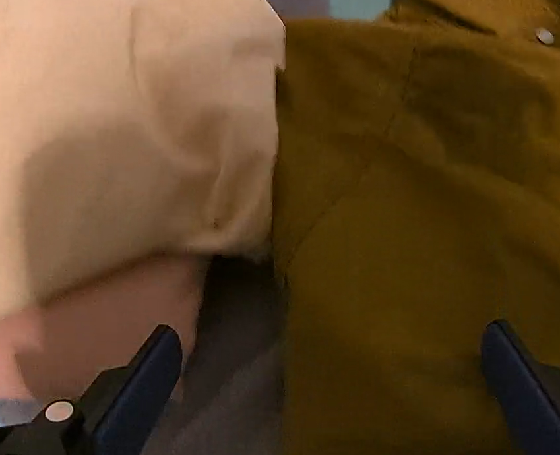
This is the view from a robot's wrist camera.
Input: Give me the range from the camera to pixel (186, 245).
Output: 12.5 centimetres
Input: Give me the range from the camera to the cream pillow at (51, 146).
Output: 10.5 centimetres
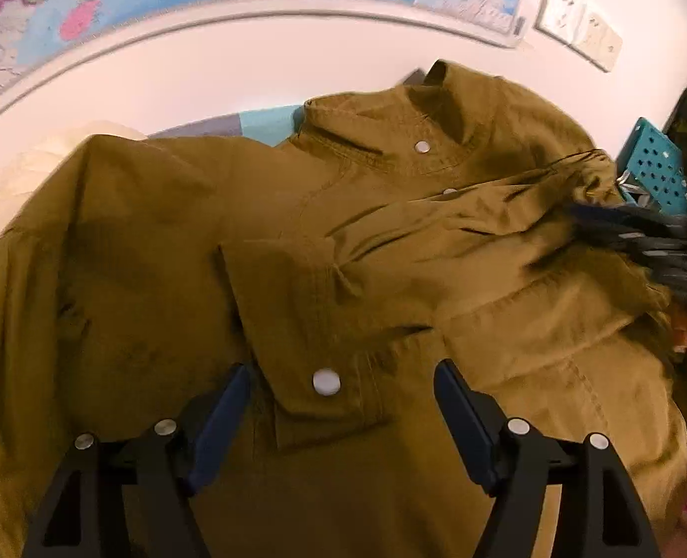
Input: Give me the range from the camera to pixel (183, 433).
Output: 6.6 centimetres
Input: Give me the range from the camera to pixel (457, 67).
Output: 21.4 centimetres
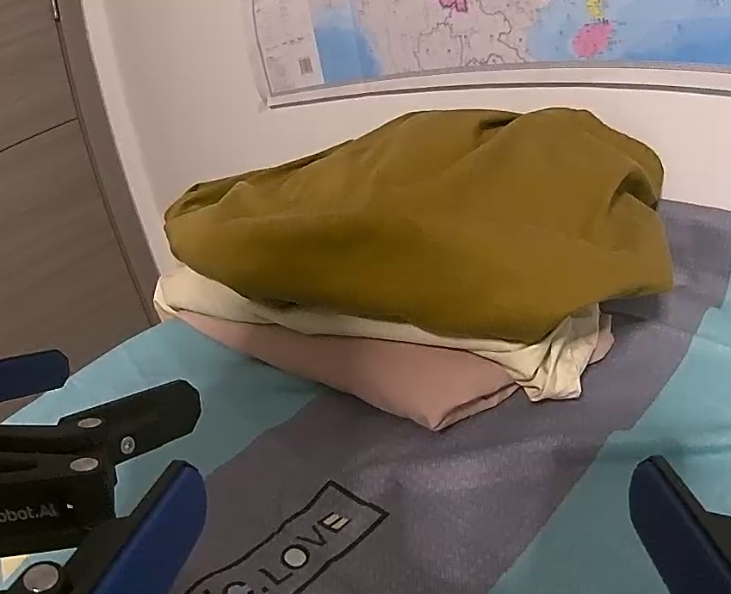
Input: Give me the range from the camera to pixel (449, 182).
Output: 25.9 centimetres
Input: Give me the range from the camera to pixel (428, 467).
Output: 25.0 centimetres
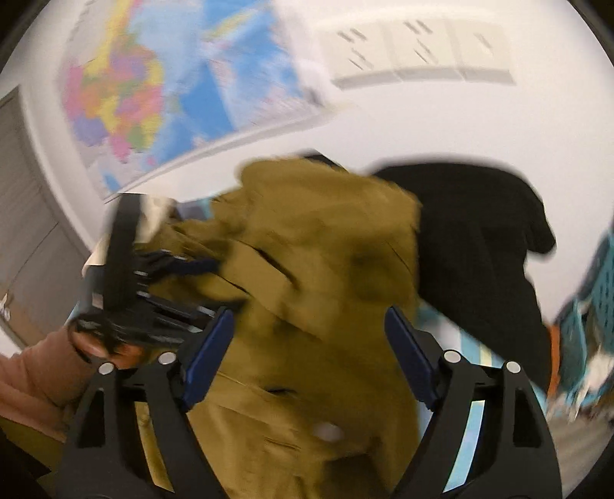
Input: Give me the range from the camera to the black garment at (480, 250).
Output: 17.6 centimetres
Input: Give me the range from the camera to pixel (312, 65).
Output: 24.0 centimetres
